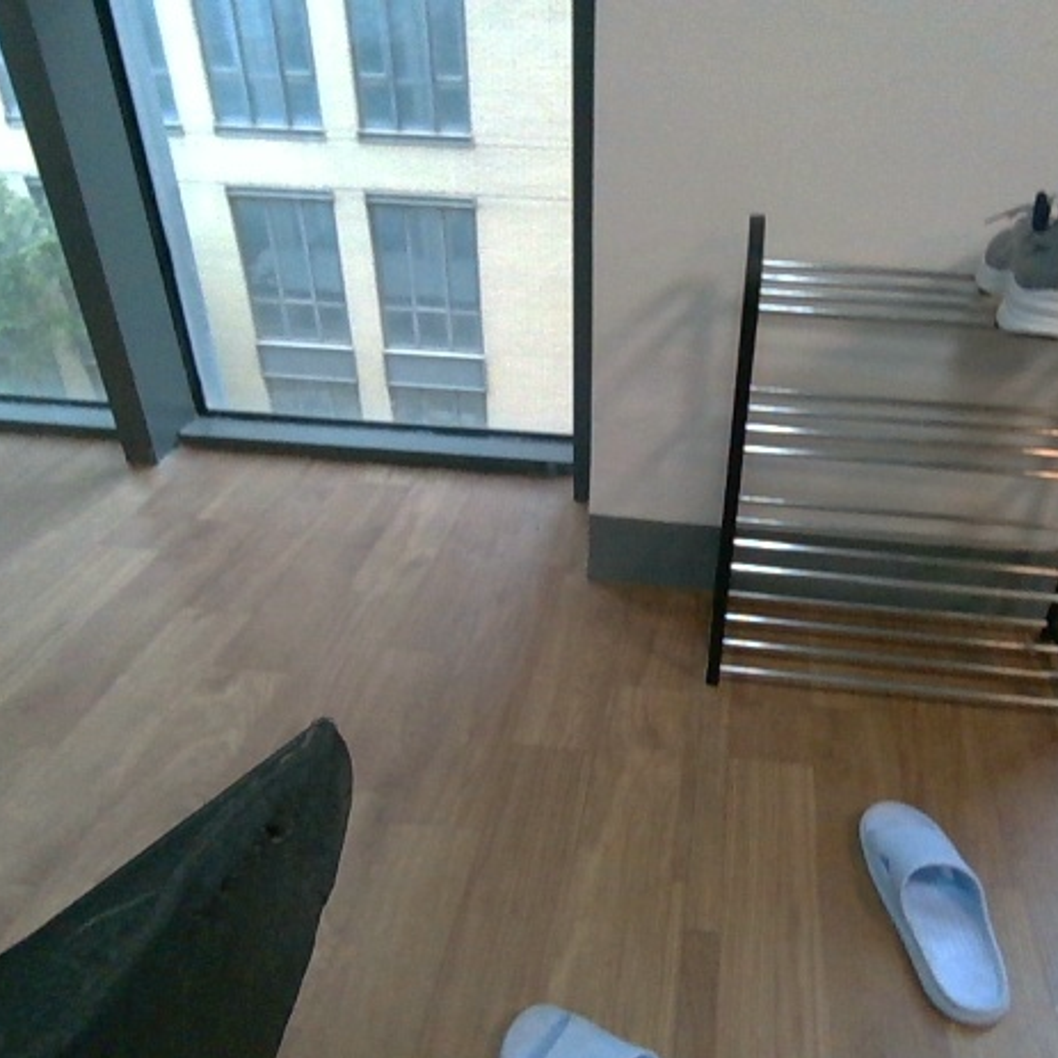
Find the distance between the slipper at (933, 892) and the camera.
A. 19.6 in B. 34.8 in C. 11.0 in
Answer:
B
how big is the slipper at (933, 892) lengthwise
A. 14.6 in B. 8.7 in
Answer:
B
